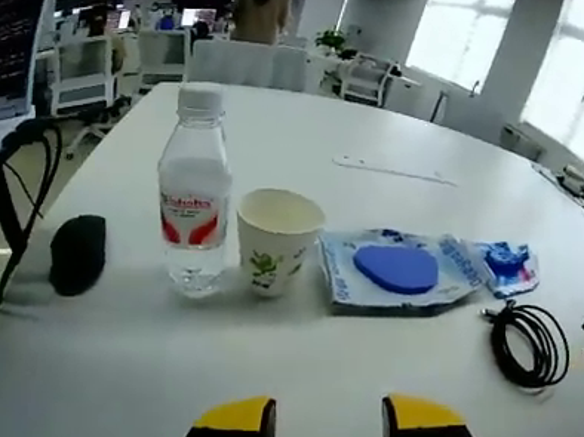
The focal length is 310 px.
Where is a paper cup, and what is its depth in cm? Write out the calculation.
Pixel: (279, 221)
Endpoints: (281, 190), (281, 294)
Size in pixels = 294 − 190 = 104 px
Actual size ≈ 9.3 cm
Depth = focal length × actual size ÷ size in pixels = 310 × 9.3 ÷ 104 = 27.7 cm
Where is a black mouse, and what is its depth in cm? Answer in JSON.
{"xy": [77, 246], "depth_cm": 22.4}
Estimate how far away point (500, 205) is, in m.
0.65
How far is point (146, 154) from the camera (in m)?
0.42
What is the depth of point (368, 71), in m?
3.02
